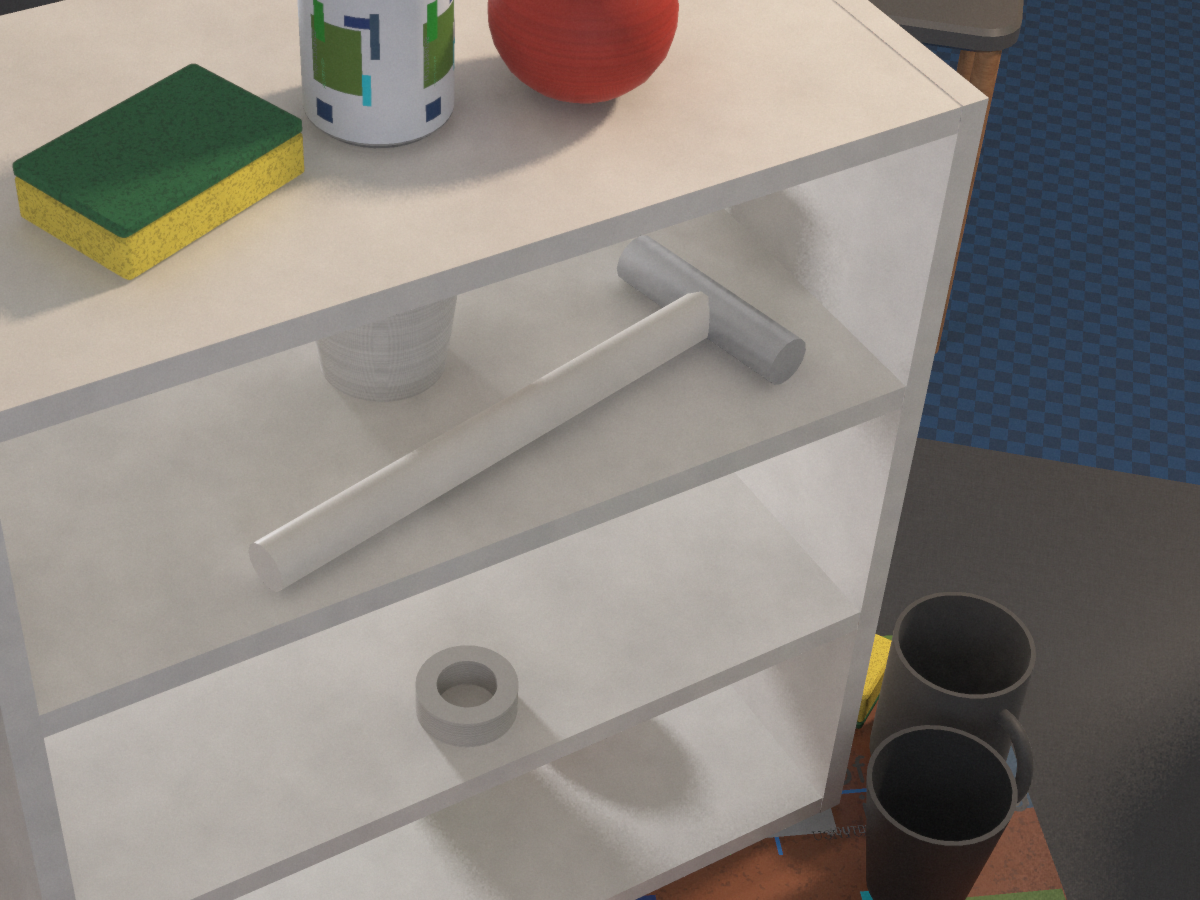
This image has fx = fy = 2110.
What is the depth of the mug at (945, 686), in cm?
127.2
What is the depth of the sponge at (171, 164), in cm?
86.8
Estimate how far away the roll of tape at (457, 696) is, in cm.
109.6
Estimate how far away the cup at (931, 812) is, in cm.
120.6
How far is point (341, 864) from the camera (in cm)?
124.5
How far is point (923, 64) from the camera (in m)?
0.98
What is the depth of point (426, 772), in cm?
108.6
